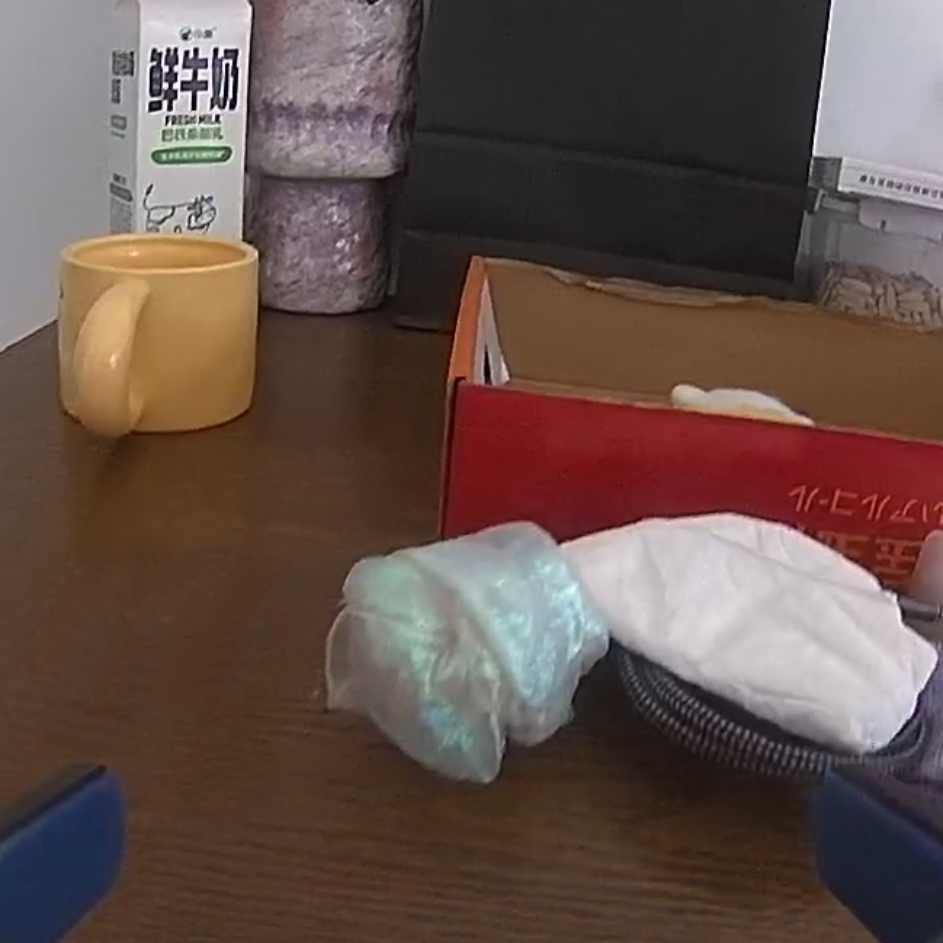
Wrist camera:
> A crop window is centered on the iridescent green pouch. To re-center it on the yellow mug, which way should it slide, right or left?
left
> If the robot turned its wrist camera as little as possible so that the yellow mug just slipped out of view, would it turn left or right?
right
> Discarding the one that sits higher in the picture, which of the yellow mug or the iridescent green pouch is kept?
the iridescent green pouch
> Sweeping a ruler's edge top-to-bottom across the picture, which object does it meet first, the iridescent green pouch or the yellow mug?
the yellow mug
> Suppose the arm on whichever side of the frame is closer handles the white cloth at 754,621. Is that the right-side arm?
yes
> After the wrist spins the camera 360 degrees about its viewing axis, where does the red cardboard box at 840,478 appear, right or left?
right
